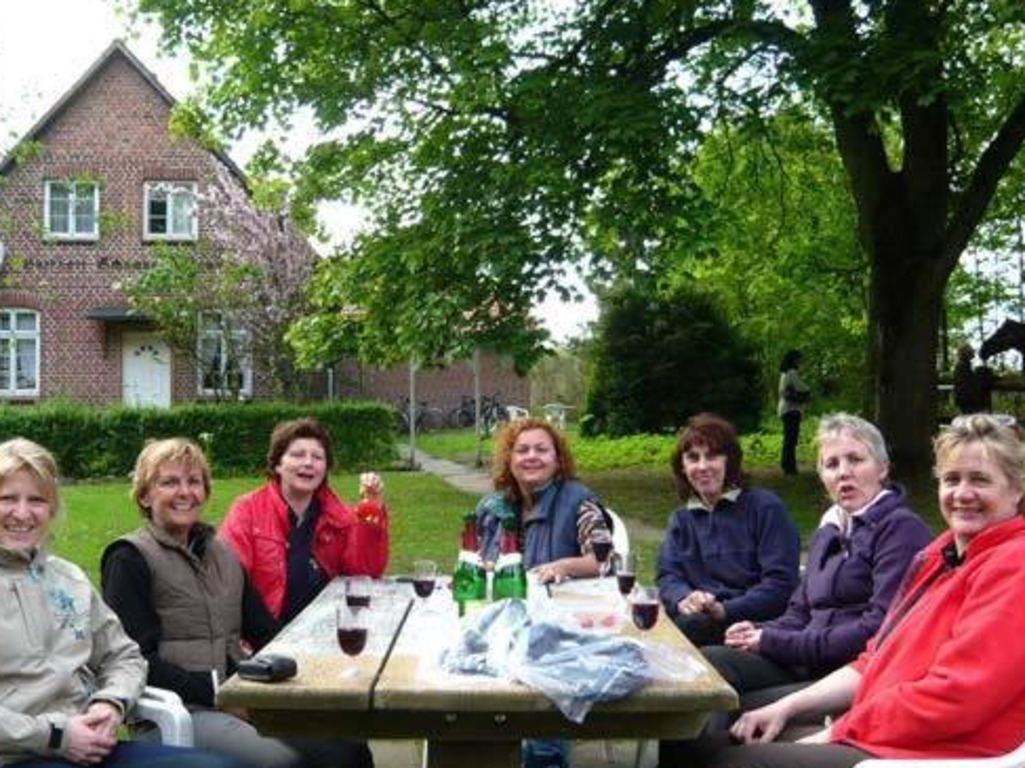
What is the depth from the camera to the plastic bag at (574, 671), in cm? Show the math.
Edge pixels: (514, 671), (650, 671)
Real size across the view ≈ 33.4 cm
Size in the image = 650 - 514 = 136 px
Focal length ≈ 1280 px
Depth = focal length * real size / size in the image = 1280 * 33.4 / 136 = 314.4 cm
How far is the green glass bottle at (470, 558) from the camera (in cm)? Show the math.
Edge pixels: (466, 515), (466, 612)
Real size across the view ≈ 35.2 cm
Size in the image = 612 - 515 = 97 px
Depth = focal length * real size / size in the image = 1280 * 35.2 / 97 = 464.5 cm
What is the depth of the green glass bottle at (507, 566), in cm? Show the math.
Edge pixels: (504, 524), (504, 599)
Real size across the view ≈ 25.8 cm
Size in the image = 599 - 524 = 75 px
Depth = focal length * real size / size in the image = 1280 * 25.8 / 75 = 440.3 cm
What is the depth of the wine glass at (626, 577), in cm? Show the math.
Edge pixels: (619, 553), (628, 596)
Real size across the view ≈ 15.8 cm
Size in the image = sqrt((628 - 619)^2 + (596 - 553)^2) = 44 px
Depth = focal length * real size / size in the image = 1280 * 15.8 / 44 = 459.6 cm
